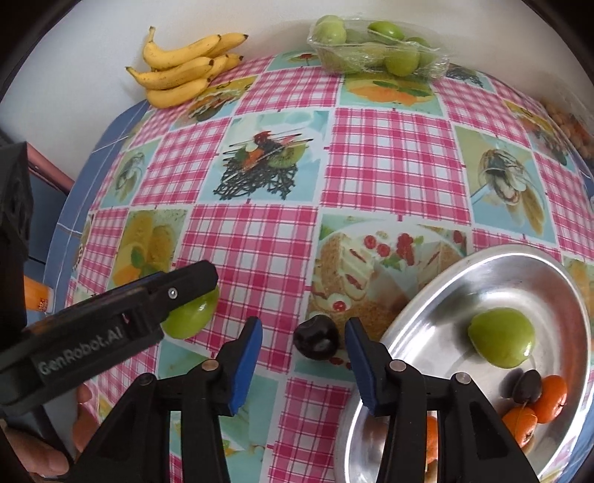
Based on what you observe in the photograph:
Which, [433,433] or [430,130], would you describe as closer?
[433,433]

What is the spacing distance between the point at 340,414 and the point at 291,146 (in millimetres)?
226

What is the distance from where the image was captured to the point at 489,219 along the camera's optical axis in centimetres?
13.8

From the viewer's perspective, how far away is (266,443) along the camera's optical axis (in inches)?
5.08

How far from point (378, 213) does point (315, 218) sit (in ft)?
0.158

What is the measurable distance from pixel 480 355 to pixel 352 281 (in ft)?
0.345

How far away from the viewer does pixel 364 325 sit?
143 millimetres

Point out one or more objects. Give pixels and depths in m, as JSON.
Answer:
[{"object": "glossy dark plum", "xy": [316, 337], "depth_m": 0.127}]

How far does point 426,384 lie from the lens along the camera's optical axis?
0.069 metres

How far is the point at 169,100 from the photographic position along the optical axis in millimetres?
278

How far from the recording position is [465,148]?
6.21 inches

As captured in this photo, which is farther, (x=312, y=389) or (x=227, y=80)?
(x=227, y=80)

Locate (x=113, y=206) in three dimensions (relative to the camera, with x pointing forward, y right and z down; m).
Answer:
(0.250, -0.284, -0.083)

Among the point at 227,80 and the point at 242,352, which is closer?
the point at 242,352

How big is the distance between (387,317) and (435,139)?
0.170m

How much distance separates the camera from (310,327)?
0.430 ft

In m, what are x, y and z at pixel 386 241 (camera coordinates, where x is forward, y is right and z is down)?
(0.154, 0.061, -0.015)

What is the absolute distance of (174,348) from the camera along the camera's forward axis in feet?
0.544
